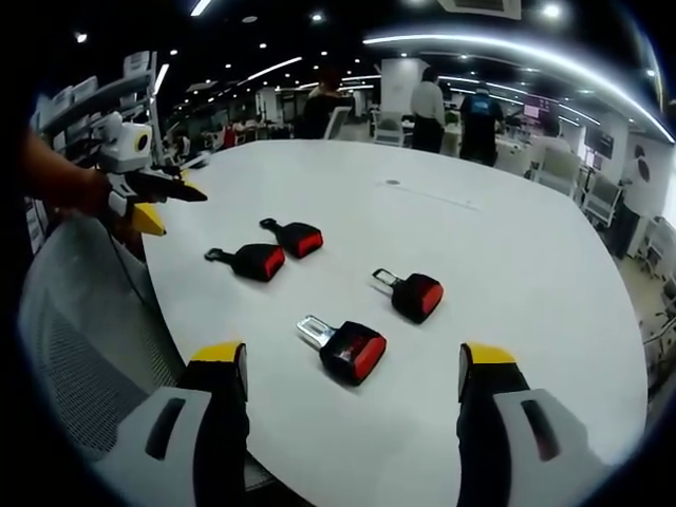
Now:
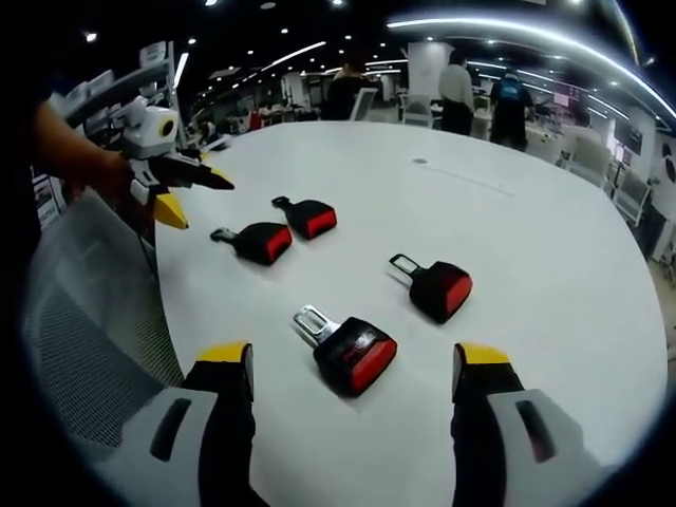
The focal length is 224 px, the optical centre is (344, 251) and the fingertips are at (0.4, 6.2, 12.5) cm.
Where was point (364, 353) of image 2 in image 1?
[362, 348]
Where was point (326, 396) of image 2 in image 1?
[331, 387]
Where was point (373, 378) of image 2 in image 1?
[370, 369]
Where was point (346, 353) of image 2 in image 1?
[347, 349]
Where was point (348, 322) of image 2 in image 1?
[345, 325]
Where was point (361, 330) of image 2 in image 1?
[357, 330]
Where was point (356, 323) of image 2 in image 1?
[352, 326]
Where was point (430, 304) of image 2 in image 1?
[409, 308]
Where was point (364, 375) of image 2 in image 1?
[364, 366]
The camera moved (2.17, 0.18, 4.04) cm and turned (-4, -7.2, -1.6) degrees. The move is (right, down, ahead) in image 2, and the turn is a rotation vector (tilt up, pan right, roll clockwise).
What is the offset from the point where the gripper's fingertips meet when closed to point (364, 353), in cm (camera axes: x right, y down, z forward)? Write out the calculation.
In image 1: (362, 348)
Lens distortion: small
Without the rotation = (362, 348) rotated by (4, 7.2, 1.6) degrees = (387, 332)
Disparity in x = 387 - 364 = 23 px
Pixels from centre = 387 - 344 = 43 px
Depth = (focal length * move right - pixels from centre * move ahead) / disparity = (224 * 2.17 - 43 * 4.04) / 23 = (486.08 - 173.72) / 23 = 312.36 / 23 = 13.6 cm
Right of the camera ~ 1.4 cm
Down from the camera ~ 6.7 cm
From the fingertips = (right, down, depth) - fingertips = (1.4, 6.7, 13.6) - (0.4, 6.2, 12.5) = (1.0, 0.5, 1.1) cm
Between the fingers? maybe
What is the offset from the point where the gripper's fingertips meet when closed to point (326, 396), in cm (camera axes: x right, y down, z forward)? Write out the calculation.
In image 1: (331, 387)
Lens distortion: large, but it mostly cancels out here
Without the rotation = (331, 387) rotated by (4, 7.2, 1.6) degrees = (356, 366)
Disparity in x = 356 - 326 = 30 px
Pixels from centre = 356 - 344 = 12 px
Depth = (focal length * move right - pixels from centre * move ahead) / disparity = (224 * 2.17 - 12 * 4.04) / 30 = (486.08 - 48.48) / 30 = 437.6 / 30 = 14.6 cm
Right of the camera ~ -1.3 cm
Down from the camera ~ 11.2 cm
From the fingertips = (right, down, depth) - fingertips = (-1.3, 11.2, 14.6) - (0.4, 6.2, 12.5) = (-1.7, 5.0, 2.1) cm
Between the fingers? no
